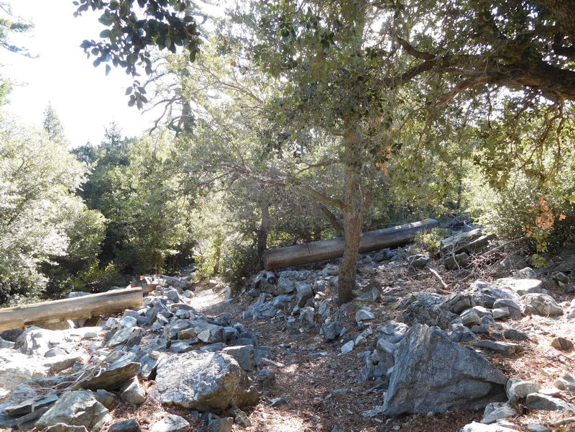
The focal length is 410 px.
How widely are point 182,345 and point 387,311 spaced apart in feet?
12.4

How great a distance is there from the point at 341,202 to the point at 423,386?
4.75 meters

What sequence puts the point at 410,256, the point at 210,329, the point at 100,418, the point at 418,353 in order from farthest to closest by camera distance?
1. the point at 410,256
2. the point at 210,329
3. the point at 418,353
4. the point at 100,418

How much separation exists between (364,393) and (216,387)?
1.89m

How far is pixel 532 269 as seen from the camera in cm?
771

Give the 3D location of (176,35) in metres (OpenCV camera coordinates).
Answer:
(-0.85, -1.38, 3.14)

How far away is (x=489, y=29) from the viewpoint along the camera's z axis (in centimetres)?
418

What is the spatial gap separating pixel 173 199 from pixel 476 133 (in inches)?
253

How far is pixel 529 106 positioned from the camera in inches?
211

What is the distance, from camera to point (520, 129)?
5.50 meters

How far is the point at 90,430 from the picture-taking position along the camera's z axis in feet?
11.3

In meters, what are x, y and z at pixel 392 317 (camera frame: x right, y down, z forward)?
(1.86, 1.80, 7.28)

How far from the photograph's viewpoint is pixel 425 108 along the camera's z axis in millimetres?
4844

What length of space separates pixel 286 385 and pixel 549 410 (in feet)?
10.2

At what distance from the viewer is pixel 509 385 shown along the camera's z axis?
12.2 feet

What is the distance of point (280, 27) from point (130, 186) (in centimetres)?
2235

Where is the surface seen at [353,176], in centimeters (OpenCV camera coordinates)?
(92, -55, 568)

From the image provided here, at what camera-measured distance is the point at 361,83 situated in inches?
176

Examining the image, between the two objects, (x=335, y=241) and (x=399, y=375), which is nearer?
(x=399, y=375)

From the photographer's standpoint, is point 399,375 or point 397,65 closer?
point 399,375

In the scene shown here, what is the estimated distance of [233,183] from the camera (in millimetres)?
9648

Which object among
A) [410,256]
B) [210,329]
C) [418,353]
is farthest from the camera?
[410,256]

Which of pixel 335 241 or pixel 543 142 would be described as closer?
pixel 543 142
